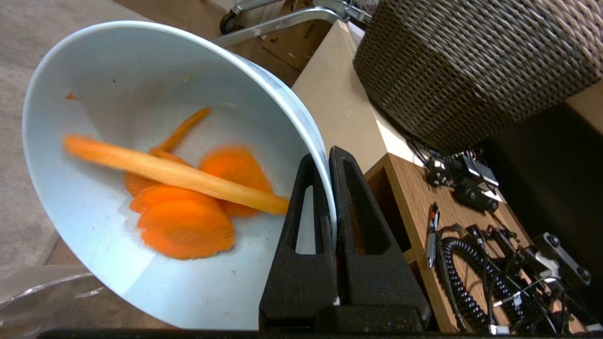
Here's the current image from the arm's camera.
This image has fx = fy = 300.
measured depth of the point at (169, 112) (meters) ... 0.154
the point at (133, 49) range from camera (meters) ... 0.114
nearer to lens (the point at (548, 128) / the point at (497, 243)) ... point at (497, 243)
